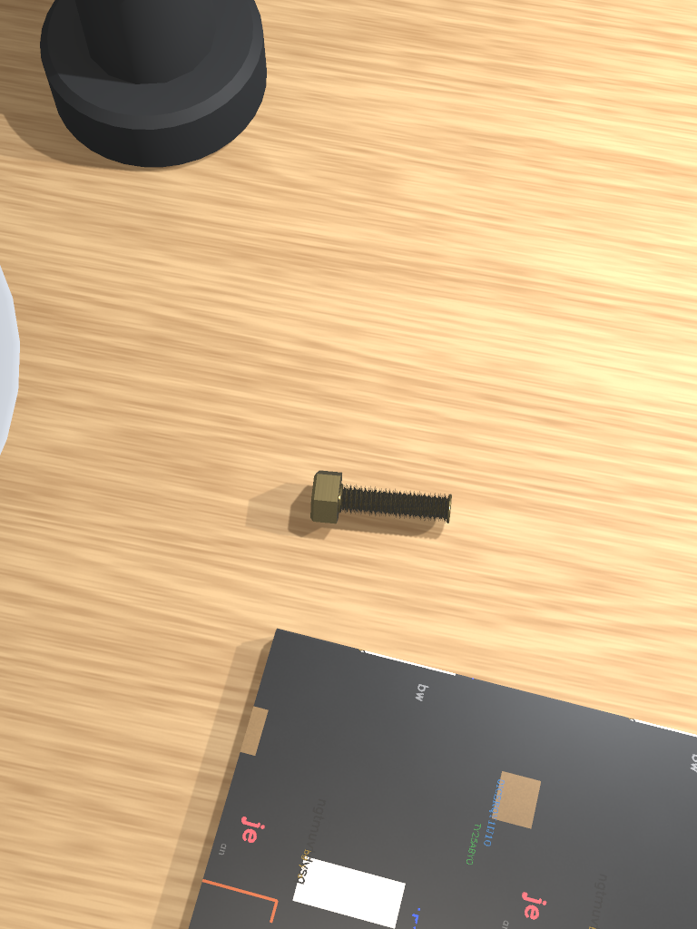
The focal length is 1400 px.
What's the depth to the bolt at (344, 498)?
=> 540 mm.
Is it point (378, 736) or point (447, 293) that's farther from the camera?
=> Point (447, 293).
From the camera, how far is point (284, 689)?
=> 514 mm.
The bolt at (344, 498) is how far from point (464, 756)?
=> 108 mm.
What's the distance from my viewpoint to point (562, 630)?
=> 533 mm.
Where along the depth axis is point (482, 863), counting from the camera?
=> 489 mm.
